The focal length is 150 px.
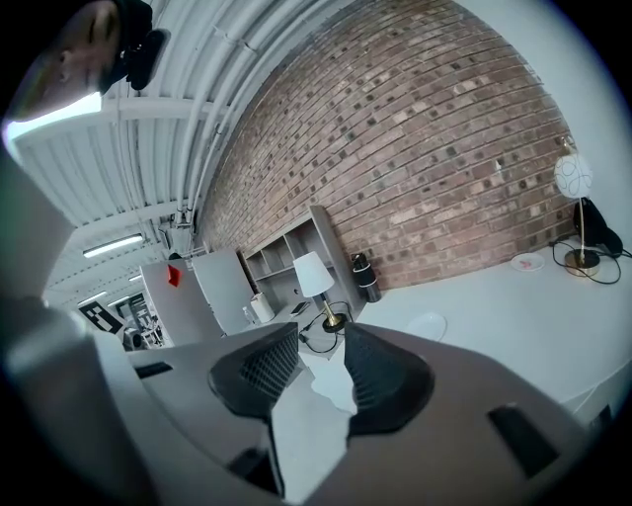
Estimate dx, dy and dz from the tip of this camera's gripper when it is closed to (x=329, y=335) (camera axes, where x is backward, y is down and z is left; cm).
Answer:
(-51.8, 33.4, -4.9)

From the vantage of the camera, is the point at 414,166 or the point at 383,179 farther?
the point at 383,179

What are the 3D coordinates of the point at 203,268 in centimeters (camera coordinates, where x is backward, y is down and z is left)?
(-126.0, 18.0, 114.9)

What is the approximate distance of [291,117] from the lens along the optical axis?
77.3 cm

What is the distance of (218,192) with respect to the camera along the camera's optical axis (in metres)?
1.613

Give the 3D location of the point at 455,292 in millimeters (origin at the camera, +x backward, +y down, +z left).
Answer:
(-460, 166, -535)

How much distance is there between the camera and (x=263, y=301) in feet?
3.531

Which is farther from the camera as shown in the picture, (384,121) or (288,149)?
(288,149)

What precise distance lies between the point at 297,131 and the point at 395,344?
1.080 m

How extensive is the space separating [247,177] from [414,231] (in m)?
1.345

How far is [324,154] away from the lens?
74.4cm

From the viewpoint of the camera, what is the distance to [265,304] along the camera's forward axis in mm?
1081

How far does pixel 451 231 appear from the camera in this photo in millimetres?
517

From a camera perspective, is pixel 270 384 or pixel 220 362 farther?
pixel 270 384

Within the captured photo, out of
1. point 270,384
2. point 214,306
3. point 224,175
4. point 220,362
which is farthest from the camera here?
point 224,175

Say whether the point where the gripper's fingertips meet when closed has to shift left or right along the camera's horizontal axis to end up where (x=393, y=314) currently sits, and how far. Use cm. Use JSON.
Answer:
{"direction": "right", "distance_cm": 30.4}

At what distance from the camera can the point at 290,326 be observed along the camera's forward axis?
103 mm

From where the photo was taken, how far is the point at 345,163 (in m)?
0.700

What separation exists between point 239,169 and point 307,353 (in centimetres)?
155.8

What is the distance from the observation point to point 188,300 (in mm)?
1014

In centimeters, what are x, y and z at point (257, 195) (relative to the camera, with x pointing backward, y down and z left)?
(-116.7, -46.3, 53.0)

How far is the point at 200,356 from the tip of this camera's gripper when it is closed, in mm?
75

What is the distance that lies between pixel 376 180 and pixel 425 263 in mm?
451

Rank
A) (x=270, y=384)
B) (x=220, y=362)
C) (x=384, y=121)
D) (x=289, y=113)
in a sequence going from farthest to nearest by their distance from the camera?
(x=289, y=113) → (x=384, y=121) → (x=270, y=384) → (x=220, y=362)

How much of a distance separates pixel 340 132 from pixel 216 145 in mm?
1534

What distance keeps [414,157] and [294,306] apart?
124.6cm

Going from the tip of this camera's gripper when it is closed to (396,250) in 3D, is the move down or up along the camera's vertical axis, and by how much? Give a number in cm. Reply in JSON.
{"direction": "up", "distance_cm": 5.1}
